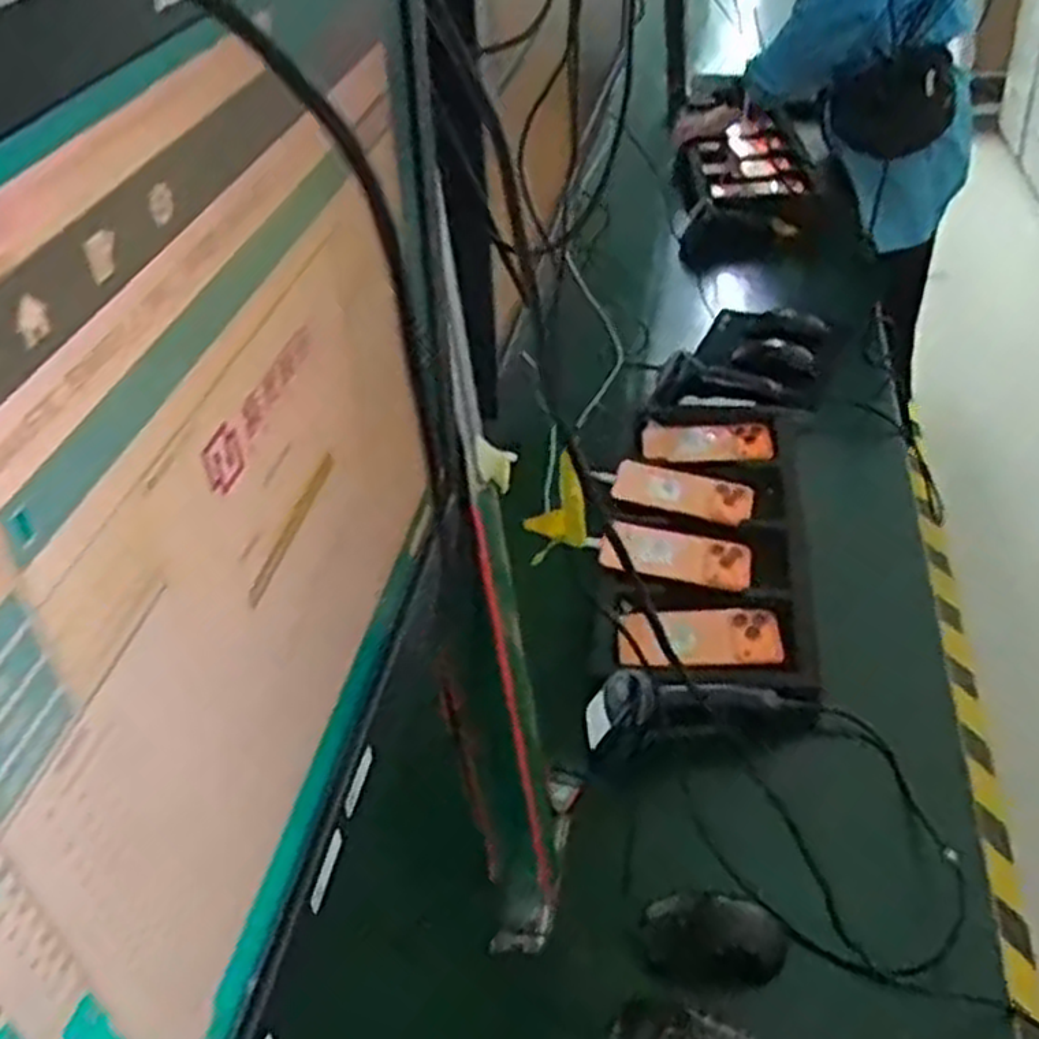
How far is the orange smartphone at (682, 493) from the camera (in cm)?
121.9
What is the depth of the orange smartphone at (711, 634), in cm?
101.5
